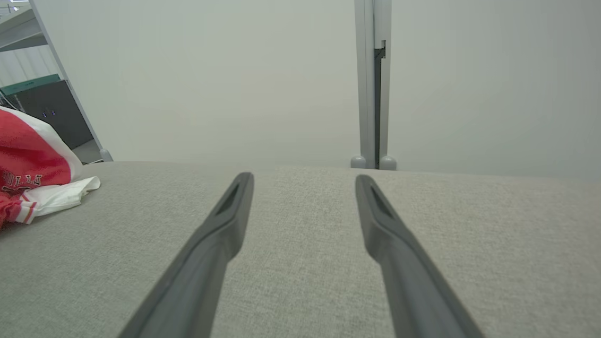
The distance between the lens and point (x=99, y=268) is 9.4 inches.
Measured from the camera, point (x=379, y=317) is 6.4 inches away.
A straight line from point (x=302, y=102) to point (x=379, y=317) would be 20.8 inches long.
Weighing point (x=302, y=102) against point (x=146, y=168) for camera distance, the nearer is point (x=146, y=168).
